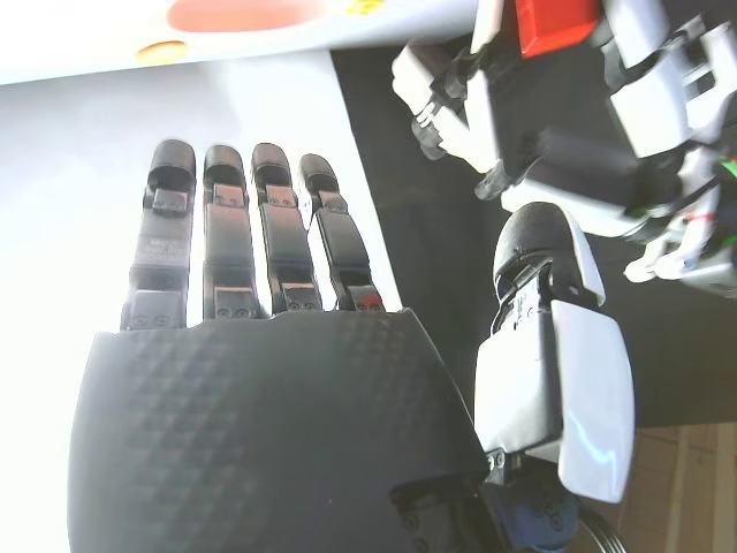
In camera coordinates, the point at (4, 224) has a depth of 30 centimetres.
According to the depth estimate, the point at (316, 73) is 54 centimetres from the camera.
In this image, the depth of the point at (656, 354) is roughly 71 centimetres.
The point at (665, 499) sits 151 centimetres from the camera.
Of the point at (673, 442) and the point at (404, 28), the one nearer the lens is the point at (404, 28).
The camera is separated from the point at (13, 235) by 31 centimetres.
